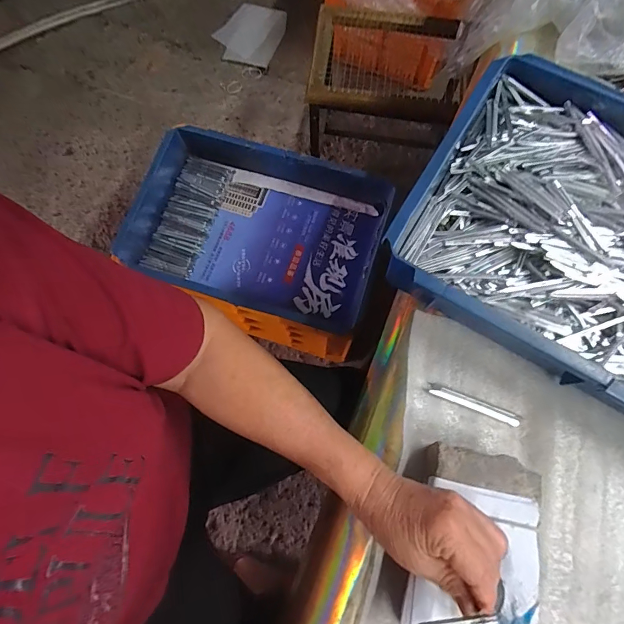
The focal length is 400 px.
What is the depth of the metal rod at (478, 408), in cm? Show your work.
Edge pixels: (426, 386), (520, 423)
True span ≈ 10.0 cm
Span in pixels = √((520 − 426)² + (423 − 386)²) = 101 px
Distance = focal length × true span / span in pixels = 400 × 10.0 / 101 = 39.6 cm
